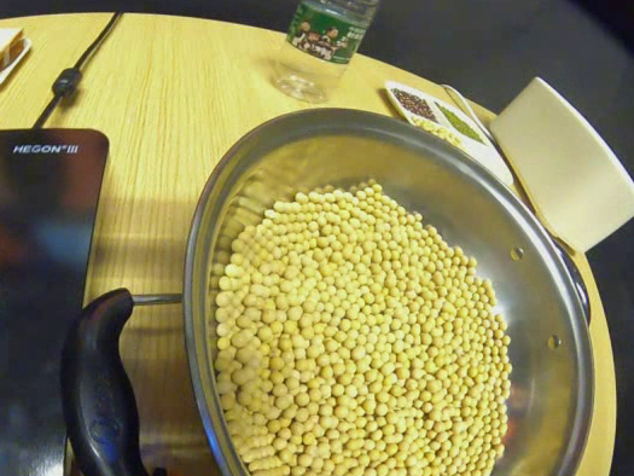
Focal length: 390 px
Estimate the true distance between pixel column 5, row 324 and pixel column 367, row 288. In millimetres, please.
About 184 mm apart.
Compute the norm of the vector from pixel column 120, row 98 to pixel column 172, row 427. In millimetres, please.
roughly 270 mm
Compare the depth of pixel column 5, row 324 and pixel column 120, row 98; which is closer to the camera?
The closer one is pixel column 5, row 324.
